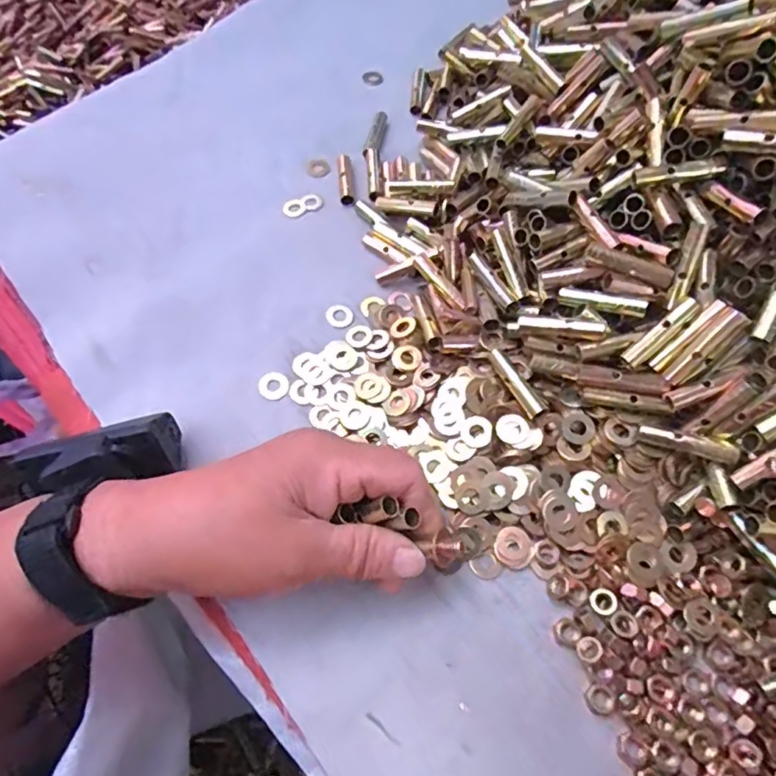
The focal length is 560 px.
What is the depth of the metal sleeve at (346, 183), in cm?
39.4
